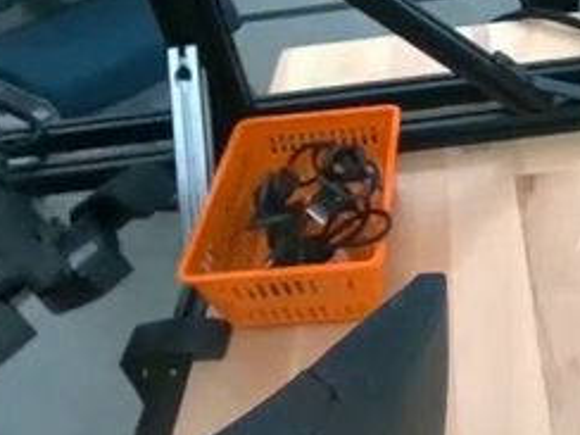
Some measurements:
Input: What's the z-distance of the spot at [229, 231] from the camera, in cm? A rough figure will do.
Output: 49
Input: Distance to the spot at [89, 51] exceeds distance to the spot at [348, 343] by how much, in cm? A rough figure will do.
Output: 175
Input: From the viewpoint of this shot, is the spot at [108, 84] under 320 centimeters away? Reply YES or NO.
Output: YES
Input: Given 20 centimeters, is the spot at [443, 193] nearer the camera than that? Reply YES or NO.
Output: NO
